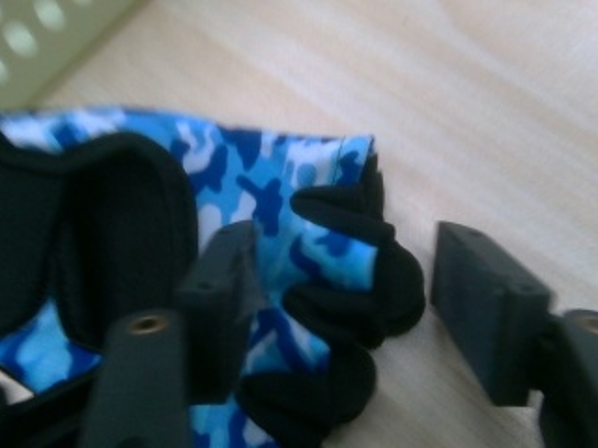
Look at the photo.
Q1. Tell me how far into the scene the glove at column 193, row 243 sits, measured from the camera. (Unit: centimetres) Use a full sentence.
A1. In this image, the depth of the glove at column 193, row 243 is roughly 9.9 centimetres.

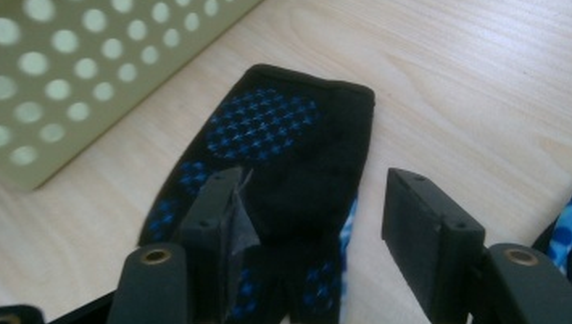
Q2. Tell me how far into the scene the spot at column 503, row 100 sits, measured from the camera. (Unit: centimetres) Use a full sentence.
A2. In this image, the depth of the spot at column 503, row 100 is roughly 17.9 centimetres.

